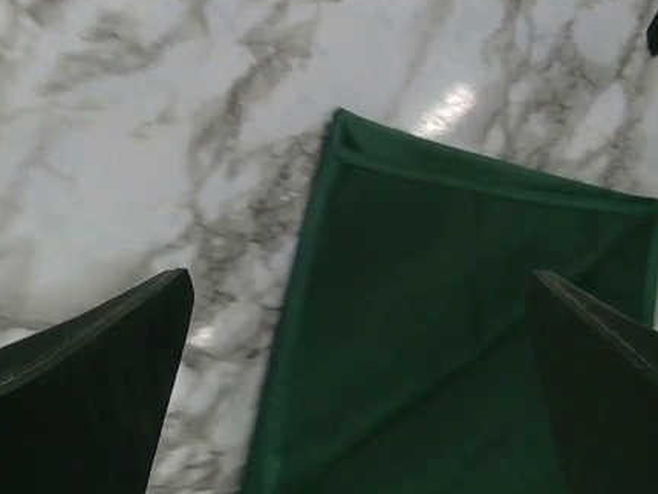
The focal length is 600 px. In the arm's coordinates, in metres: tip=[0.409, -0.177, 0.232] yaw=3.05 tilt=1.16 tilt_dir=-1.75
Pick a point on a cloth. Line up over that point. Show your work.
Cloth: at (403, 447)
Going straight down, the gripper lands at: (302, 337)
Error right in the image: about 0.060 m
Error up in the image: about -0.061 m
Image right, in the arm's axes = (cos(yaw), sin(yaw)) = (cos(3.05), sin(3.05)) = (-0.996, 0.091)
Image up, in the arm's axes = (-sin(yaw), cos(yaw)) = (-0.091, -0.996)
Move = error right * image right + error up * image up = 0.060 * (-0.996, 0.091) + (-0.061) * (-0.091, -0.996) = (-0.054, 0.066) m
Target = tip + move = (0.409, -0.177) + (-0.054, 0.066) = (0.355, -0.111) m
Length of the move = sqrt((-0.054)^2 + 0.066^2) = 0.085 m
Lined up to begin with (within 0.02 m)? 0.085 >= 0.02, so no
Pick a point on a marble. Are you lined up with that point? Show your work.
Marble: at (135, 19)
Going straight down, the gripper lands at: (302, 337)
Error right in the image: about -0.108 m
Error up in the image: about 0.188 m
Image right, in the arm's axes = (cos(yaw), sin(yaw)) = (cos(3.05), sin(3.05)) = (-0.996, 0.091)
Image up, in the arm's axes = (-sin(yaw), cos(yaw)) = (-0.091, -0.996)
Move = error right * image right + error up * image up = -0.108 * (-0.996, 0.091) + 0.188 * (-0.091, -0.996) = (0.090, -0.197) m
Target = tip + move = (0.409, -0.177) + (0.090, -0.197) = (0.499, -0.374) m
Length of the move = sqrt(0.090^2 + (-0.197)^2) = 0.217 m
Lined up (within 0.02 m)? 0.217 >= 0.02, so no
